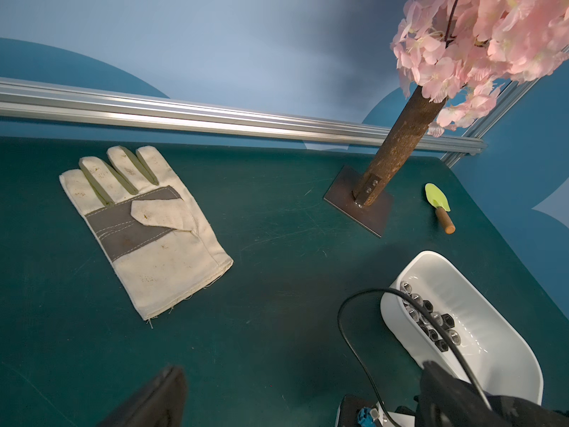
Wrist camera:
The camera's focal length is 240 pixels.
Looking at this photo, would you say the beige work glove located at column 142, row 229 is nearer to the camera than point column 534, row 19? no
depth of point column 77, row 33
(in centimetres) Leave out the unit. 32.9
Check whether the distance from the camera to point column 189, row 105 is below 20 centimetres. no
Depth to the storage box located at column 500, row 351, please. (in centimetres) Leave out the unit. 36.7
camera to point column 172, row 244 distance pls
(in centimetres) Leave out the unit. 33.8
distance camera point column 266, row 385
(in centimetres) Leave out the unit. 27.5
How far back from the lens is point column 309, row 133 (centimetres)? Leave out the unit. 46.8
